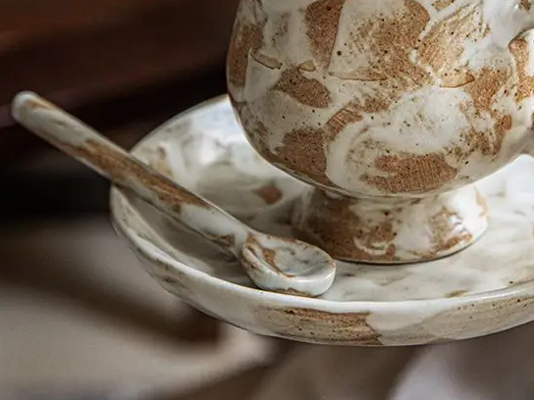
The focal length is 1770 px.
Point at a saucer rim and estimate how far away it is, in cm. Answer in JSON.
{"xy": [407, 306], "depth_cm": 43.6}
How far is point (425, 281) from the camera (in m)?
0.483
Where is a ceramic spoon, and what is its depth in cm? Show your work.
Position in the image: (181, 204)
Edges: (13, 101), (325, 289)
Span in the image = √((325 - 13)² + (289 - 101)²) = 364 px
Actual span ≈ 10.0 cm
Depth = focal length × actual span / span in the image = 1770 × 10.0 / 364 = 48.6 cm
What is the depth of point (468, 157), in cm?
46.4
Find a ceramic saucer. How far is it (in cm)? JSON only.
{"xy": [401, 297], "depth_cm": 47.4}
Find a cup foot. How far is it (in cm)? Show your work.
Position in the image: (392, 225)
Edges: (293, 226), (486, 223)
Span in the image = √((486 - 293)² + (226 - 223)²) = 193 px
Actual span ≈ 5.4 cm
Depth = focal length × actual span / span in the image = 1770 × 5.4 / 193 = 49.5 cm
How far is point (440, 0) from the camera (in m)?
0.448
